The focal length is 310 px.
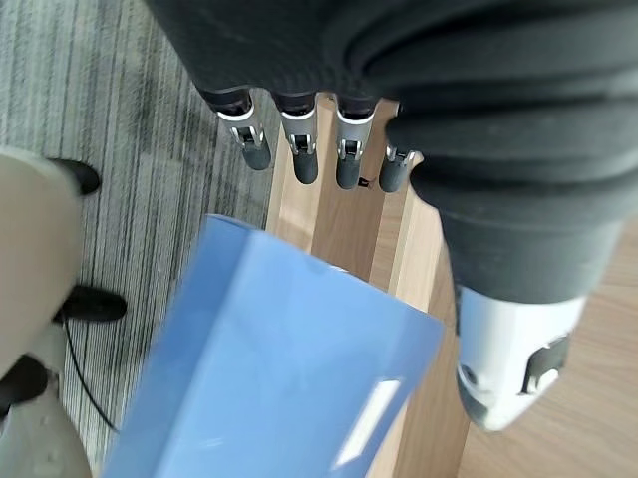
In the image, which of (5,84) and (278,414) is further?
(5,84)

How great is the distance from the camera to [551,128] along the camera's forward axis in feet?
0.137

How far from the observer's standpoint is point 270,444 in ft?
0.634

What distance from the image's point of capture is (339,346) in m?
0.218

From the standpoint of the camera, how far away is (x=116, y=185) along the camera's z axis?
0.601m

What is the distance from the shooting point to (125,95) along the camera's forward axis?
587 mm

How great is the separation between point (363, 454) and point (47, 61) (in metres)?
0.748

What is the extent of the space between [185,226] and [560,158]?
734 millimetres

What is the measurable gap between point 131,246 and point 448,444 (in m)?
0.742

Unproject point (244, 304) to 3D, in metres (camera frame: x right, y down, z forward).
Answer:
(-0.039, 0.022, 0.149)

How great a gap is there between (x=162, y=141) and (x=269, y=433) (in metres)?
0.635

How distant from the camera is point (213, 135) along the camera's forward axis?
0.695 m

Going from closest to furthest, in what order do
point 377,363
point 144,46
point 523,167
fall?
point 523,167, point 377,363, point 144,46

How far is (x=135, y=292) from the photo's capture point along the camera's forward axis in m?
0.651

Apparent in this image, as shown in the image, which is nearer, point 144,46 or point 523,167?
point 523,167

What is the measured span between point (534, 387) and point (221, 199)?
74.0cm

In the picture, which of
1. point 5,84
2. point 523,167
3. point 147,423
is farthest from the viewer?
point 5,84

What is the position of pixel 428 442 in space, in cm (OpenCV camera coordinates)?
(18.2, 33.3, 56.7)

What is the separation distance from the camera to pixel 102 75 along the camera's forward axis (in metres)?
0.562

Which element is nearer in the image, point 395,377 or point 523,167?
point 523,167

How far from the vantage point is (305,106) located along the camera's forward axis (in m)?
0.132

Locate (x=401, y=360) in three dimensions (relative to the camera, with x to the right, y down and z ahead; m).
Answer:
(0.070, 0.097, 0.296)

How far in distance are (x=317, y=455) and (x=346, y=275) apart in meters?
0.145
